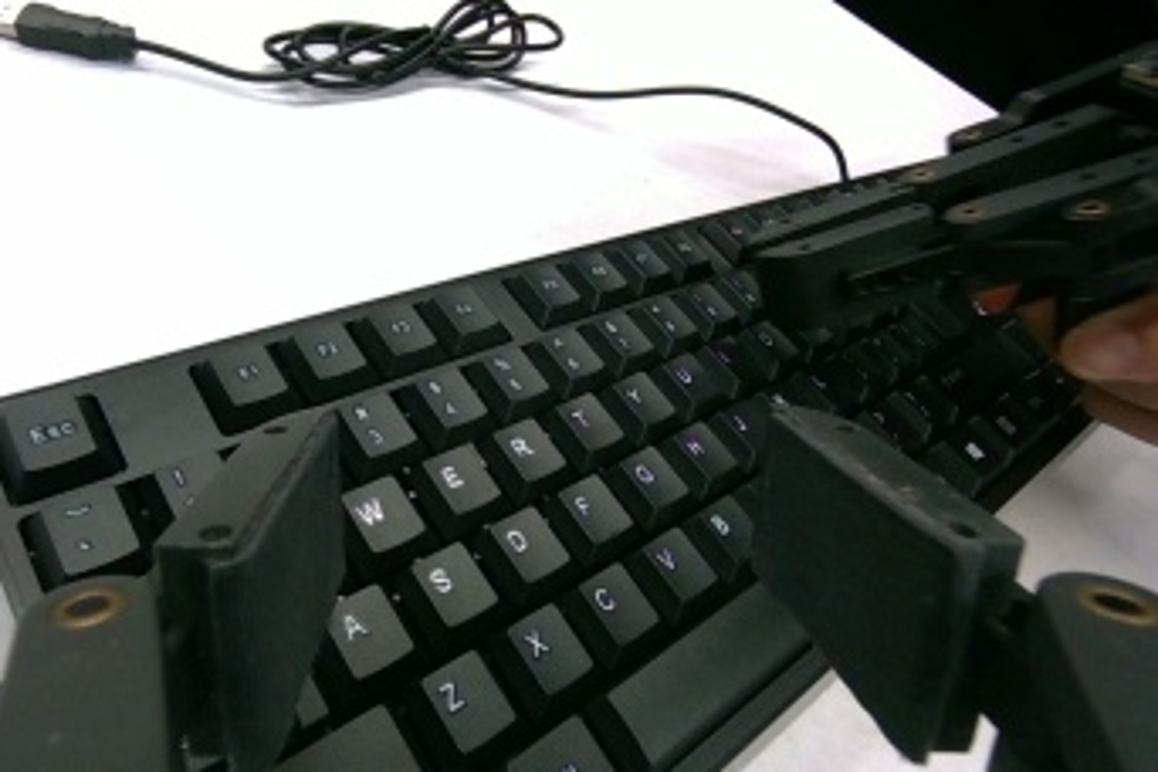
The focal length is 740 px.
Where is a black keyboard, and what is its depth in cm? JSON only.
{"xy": [567, 655], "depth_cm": 13.8}
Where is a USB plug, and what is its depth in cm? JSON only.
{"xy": [49, 35], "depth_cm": 23.8}
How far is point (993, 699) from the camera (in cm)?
6.9
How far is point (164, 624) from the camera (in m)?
0.066
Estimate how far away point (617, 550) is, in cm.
15.9
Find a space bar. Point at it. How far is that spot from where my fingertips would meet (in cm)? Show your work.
Where the fingertips would meet: at (557, 455), depth ≈ 11.4 cm
Space bar: at (682, 695), depth ≈ 14.1 cm
Forward = object depth − fingertip depth = 14.1 − 11.4 = 2.7 cm
Right of the fingertips ≈ 2.7 cm
Down from the fingertips ≈ 4.8 cm
Straight-line distance = √(forward² + right² + down²) = √(2.7² + 2.7² + 4.8²) = 6.1 cm
